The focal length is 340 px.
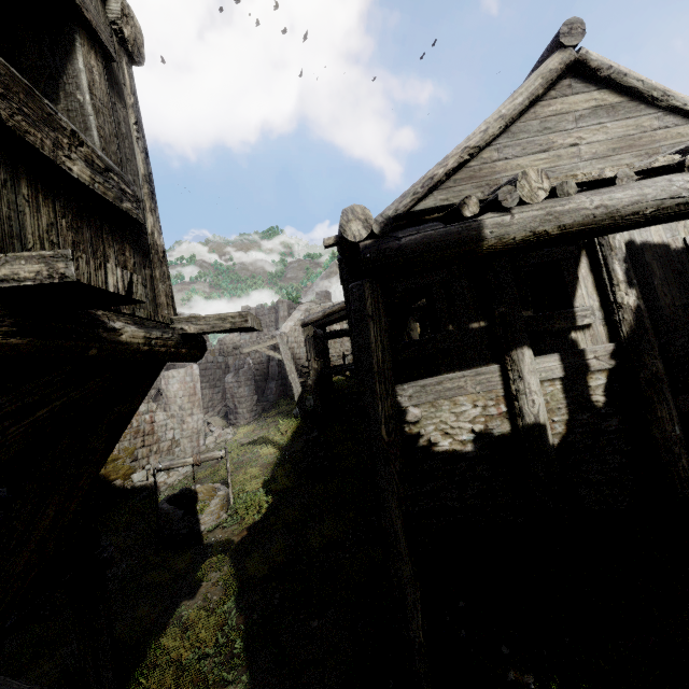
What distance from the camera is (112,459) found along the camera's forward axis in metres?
13.8

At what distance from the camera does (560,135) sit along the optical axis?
642 cm

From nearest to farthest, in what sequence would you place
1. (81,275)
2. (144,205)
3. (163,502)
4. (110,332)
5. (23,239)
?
1. (81,275)
2. (23,239)
3. (110,332)
4. (144,205)
5. (163,502)

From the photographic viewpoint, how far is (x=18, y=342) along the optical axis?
1328 mm

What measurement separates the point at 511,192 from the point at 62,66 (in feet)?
13.9

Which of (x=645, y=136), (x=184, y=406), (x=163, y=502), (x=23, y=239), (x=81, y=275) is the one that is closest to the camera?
(x=81, y=275)

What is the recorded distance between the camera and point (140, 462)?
49.2 ft

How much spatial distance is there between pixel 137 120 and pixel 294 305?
34.7 metres

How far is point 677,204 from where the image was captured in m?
4.08

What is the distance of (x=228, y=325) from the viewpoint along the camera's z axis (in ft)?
8.95

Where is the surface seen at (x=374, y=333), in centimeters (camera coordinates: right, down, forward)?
(35, -13, 405)

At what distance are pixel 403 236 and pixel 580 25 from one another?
5.72m

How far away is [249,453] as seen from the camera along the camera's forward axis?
15.5 meters

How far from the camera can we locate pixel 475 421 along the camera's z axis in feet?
19.9

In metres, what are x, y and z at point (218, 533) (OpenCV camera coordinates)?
(-3.51, 5.24, 9.55)

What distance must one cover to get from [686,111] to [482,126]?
12.3ft

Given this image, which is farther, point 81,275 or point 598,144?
point 598,144

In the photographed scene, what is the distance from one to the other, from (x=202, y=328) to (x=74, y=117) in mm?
1540

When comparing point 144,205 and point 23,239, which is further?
point 144,205

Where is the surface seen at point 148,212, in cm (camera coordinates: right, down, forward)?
(-159, -107, 279)

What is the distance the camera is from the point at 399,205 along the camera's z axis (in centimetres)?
643

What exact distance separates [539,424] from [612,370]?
177 cm

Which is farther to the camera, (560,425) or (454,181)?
(454,181)
